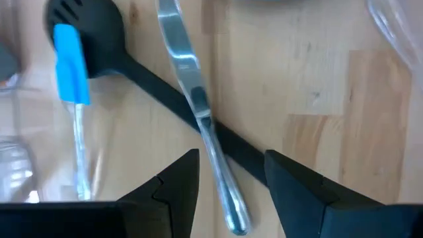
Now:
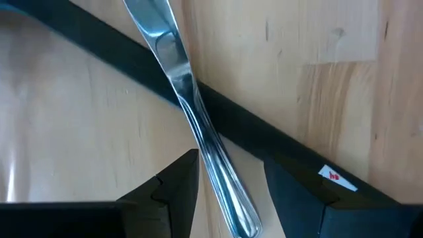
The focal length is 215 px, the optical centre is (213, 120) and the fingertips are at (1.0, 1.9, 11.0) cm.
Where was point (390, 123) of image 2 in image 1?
[356, 163]
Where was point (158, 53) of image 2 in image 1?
[191, 101]
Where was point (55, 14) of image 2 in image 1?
[138, 78]
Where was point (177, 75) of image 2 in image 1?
[201, 115]
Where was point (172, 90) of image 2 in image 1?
[197, 124]
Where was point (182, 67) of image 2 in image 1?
[206, 113]
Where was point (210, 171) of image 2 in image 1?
[219, 182]
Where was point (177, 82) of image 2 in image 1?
[200, 120]
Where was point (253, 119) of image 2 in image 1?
[251, 148]
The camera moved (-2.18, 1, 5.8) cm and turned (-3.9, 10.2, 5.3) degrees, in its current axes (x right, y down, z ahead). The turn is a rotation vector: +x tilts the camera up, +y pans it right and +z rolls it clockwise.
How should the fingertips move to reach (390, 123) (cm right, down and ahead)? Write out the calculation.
In image 1: (356, 163)
Lens distortion: small
Corrected for the turn = (356, 163) rotated by (3.9, -10.2, -5.3) degrees = (308, 134)
Disparity in x = 308 − 390 = -82 px
Pixels from centre = 308 − 213 = 95 px
Depth = (focal length × move right − pixels from centre × move ahead) ÷ disparity = (215 × (-2.18) − 95 × 5.8) ÷ (-82) = (-468.7 − 551) ÷ (-82) = -1019.7 ÷ (-82) = 12.4 cm
Right of the camera ≈ 10.4 cm
Down from the camera ≈ 0.1 cm
Offset = (right, down, depth) − fingertips = (10.4, 0.1, 12.4) − (1.0, 1.9, 11.0) = (9.4, -1.8, 1.4) cm
Is that point where the fingertips would close? no
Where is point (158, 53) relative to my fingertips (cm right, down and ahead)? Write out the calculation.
In image 1: (191, 101)
Lens distortion: small
Corrected for the turn = (191, 101) rotated by (3.9, -10.2, -5.3) degrees = (148, 89)
Disparity in y = 89 − 53 = 36 px
Pixels from centre = 89 − 120 = -31 px
Depth = (focal length × move down − pixels from centre × move ahead) ÷ disparity = (215 × 1 − (-31) × 5.8) ÷ 36 = (215 − (-179.8)) ÷ 36 = 394.8 ÷ 36 = 11.0 cm
Right of the camera = (x − centre x) × depth ÷ focal length = (158 − 213) × 11.0 ÷ 215 = -2.8 cm
Down from the camera = (y − centre y) × depth ÷ focal length = (53 − 120) × 11.0 ÷ 215 = -3.4 cm
Offset = (right, down, depth) − fingertips = (-2.8, -3.4, 11.0) − (1.0, 1.9, 11.0) = (-3.8, -5.3, 0.0) cm
Is that point where the fingertips would close? no
